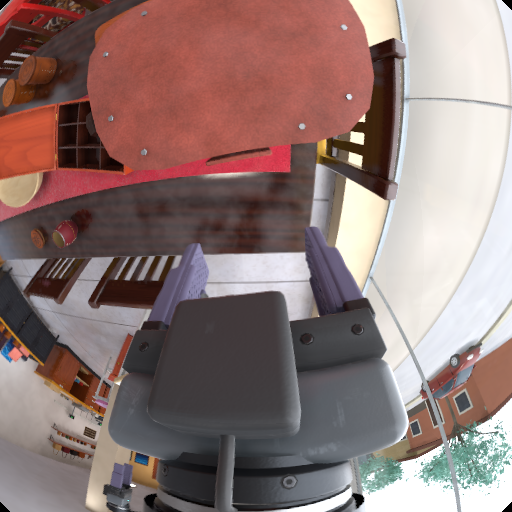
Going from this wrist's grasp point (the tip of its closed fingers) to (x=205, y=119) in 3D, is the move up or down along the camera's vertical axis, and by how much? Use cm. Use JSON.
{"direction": "up", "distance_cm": 9.3}

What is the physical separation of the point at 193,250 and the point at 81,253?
79.9cm

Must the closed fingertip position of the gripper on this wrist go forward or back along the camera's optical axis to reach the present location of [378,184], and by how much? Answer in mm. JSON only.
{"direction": "forward", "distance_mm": 269}

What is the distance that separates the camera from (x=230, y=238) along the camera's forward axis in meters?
0.61

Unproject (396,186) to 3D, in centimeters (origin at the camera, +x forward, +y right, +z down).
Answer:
(39.8, 32.1, -15.9)

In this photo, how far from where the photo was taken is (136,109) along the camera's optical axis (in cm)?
11.7

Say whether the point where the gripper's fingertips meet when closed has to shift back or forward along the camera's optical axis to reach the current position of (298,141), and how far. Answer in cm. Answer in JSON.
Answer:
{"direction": "back", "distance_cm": 2.1}

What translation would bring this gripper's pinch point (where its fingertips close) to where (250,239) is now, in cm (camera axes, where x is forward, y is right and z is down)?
(45.6, -1.4, -4.4)

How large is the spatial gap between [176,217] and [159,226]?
6.6 centimetres

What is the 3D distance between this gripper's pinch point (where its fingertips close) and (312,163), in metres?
0.43

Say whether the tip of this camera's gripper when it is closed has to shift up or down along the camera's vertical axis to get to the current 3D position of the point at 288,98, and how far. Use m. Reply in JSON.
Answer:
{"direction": "up", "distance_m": 0.105}

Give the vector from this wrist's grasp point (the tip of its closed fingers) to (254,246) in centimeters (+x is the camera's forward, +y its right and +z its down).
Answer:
(47.0, -0.3, -2.4)

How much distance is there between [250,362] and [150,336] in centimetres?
5.5

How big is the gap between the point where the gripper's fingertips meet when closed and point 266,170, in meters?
0.40

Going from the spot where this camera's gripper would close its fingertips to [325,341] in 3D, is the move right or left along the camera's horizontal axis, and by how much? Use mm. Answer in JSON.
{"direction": "right", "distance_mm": 24}

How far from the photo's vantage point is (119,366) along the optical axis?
1.82 meters

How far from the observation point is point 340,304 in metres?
0.09

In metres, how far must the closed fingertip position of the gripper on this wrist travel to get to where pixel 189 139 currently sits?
0.10

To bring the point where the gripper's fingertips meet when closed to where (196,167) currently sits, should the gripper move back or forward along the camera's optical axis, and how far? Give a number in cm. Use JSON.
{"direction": "forward", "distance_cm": 33.3}

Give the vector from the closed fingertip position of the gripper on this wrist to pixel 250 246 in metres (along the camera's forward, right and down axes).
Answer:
(0.470, -0.015, -0.024)
